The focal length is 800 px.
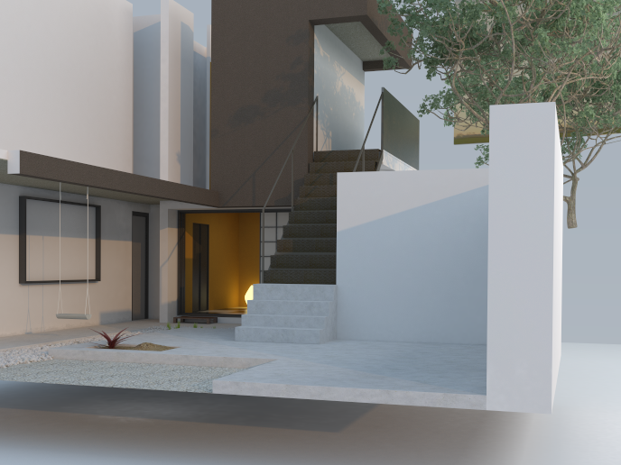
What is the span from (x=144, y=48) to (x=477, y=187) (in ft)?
26.5

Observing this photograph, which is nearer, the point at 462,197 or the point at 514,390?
the point at 514,390

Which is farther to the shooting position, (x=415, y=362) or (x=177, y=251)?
(x=177, y=251)

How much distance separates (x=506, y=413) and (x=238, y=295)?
28.9ft

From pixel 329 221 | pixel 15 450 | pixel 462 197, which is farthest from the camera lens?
pixel 329 221

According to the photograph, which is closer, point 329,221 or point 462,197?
point 462,197

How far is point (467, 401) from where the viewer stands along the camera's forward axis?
242 inches

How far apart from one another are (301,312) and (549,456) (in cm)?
412

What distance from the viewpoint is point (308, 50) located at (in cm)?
1325

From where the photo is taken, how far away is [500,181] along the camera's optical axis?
6133mm

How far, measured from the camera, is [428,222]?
10.3 m

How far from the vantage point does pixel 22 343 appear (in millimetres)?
10391

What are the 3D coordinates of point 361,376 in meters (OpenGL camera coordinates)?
(0.46, -1.30, -7.12)

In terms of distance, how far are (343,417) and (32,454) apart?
135 inches

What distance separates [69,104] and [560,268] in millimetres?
8140

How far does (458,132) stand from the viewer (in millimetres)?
24738

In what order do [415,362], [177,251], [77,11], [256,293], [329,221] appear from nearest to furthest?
[415,362], [256,293], [329,221], [77,11], [177,251]

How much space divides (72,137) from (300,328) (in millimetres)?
5439

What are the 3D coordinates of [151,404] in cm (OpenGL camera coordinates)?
(-199, -215, -986)

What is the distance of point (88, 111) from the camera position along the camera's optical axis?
1345cm

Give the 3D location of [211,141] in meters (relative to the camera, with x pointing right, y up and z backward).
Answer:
(-1.68, 1.54, -13.73)

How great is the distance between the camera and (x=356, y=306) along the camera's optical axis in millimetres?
10608

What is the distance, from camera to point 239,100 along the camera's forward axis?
13.6 metres
